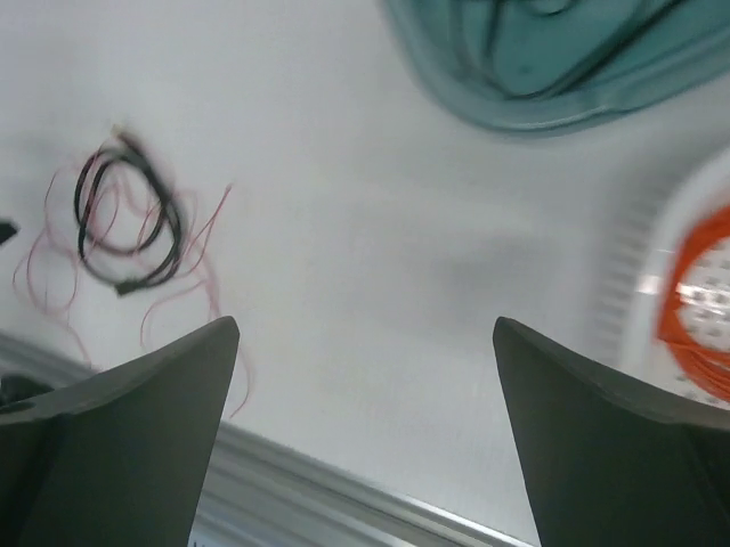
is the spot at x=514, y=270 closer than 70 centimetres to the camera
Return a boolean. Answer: True
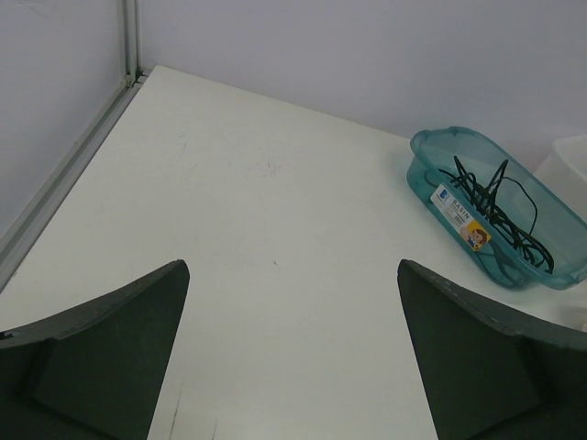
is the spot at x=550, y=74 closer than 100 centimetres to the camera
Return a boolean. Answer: True
